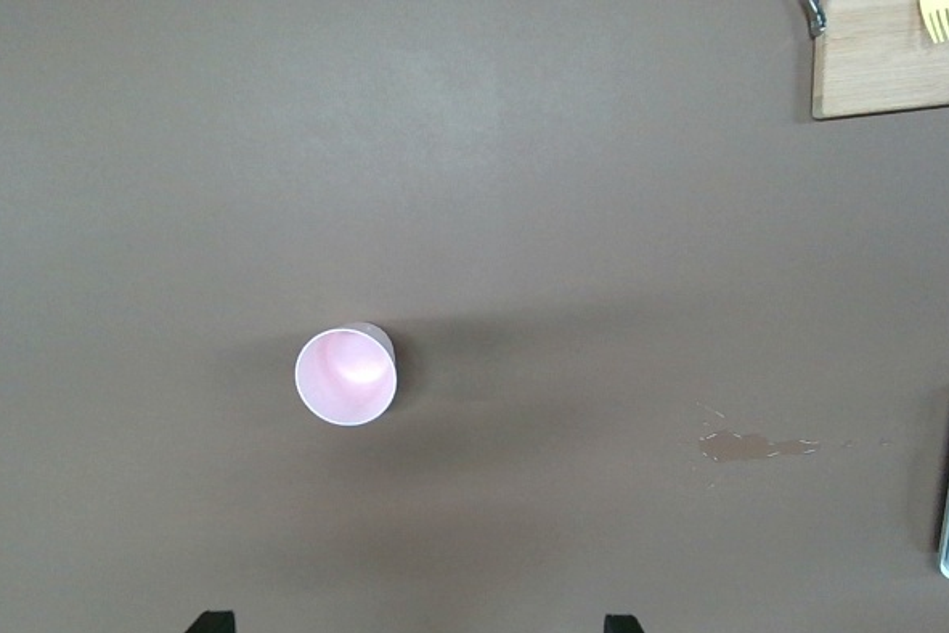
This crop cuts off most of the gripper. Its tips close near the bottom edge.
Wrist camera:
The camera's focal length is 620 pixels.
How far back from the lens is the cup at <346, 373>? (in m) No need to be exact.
The depth is 0.53 m.

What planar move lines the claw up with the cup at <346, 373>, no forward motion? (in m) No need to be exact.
0.09 m left and 0.05 m up to line up with the cup at <346, 373>.

